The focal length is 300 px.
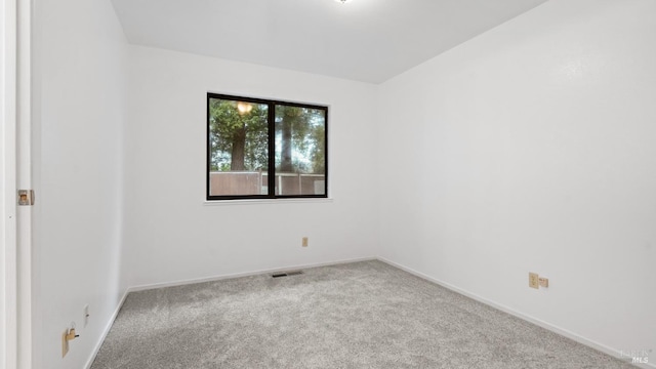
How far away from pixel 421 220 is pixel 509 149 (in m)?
1.27

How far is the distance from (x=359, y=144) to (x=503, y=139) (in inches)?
74.9

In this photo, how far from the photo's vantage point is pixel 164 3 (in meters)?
2.26

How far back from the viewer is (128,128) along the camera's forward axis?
287 cm

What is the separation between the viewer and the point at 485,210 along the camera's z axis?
270 centimetres

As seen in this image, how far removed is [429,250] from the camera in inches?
130

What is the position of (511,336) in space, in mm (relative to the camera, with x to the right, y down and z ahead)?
(1293, 1070, 2078)

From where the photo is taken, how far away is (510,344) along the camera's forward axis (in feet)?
6.47

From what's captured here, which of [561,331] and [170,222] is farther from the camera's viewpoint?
[170,222]

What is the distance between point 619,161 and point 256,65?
11.0ft

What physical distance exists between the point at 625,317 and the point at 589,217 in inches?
24.5

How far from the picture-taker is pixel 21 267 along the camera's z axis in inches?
42.4

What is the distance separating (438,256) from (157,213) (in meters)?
2.97

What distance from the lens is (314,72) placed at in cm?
371

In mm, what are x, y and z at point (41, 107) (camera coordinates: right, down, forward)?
(-1136, -307, 1172)

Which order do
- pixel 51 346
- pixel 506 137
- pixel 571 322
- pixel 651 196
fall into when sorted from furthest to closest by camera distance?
1. pixel 506 137
2. pixel 571 322
3. pixel 651 196
4. pixel 51 346

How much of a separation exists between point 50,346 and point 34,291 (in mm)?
312

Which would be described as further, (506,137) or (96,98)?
(506,137)

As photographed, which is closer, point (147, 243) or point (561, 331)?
point (561, 331)

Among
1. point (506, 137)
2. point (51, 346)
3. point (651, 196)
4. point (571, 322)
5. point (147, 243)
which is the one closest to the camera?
point (51, 346)

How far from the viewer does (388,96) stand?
399 cm

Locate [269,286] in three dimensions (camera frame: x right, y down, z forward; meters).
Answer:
(-0.61, 1.05, 3.06)

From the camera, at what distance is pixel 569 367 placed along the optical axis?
5.70 ft
